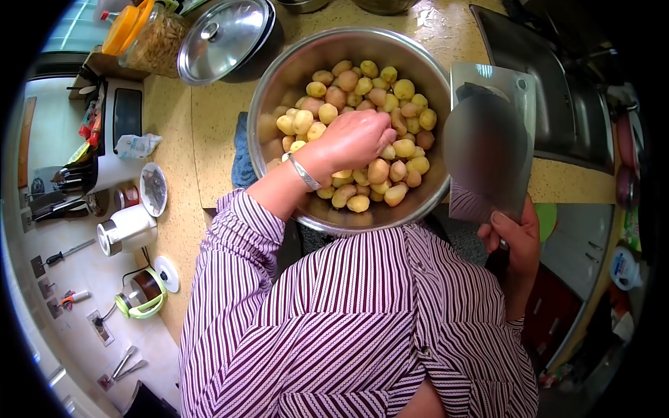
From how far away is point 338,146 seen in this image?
25.6 centimetres

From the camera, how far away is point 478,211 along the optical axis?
266 mm

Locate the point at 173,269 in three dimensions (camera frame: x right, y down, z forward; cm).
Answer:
(-54.1, 20.5, 58.5)

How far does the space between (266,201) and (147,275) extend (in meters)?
0.83

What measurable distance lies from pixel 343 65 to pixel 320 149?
19.8 cm

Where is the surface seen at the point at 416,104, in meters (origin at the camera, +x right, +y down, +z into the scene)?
(0.148, -0.179, 0.310)

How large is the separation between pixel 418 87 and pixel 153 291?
1.03 m

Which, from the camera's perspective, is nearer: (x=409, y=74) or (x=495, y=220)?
(x=495, y=220)

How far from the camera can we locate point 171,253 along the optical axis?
57.4 centimetres

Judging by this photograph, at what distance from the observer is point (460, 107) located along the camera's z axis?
305 millimetres

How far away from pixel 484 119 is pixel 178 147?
750mm

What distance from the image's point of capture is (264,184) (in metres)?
0.26

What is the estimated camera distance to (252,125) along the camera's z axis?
31.7 centimetres

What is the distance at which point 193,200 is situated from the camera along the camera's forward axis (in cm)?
50.4

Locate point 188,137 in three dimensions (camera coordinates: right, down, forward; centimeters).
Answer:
(-38.4, -19.9, 47.2)

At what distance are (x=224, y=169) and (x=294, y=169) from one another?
0.31m

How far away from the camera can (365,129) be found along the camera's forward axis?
263 millimetres

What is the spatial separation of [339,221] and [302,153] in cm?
16.6

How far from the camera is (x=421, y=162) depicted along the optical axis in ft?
1.10
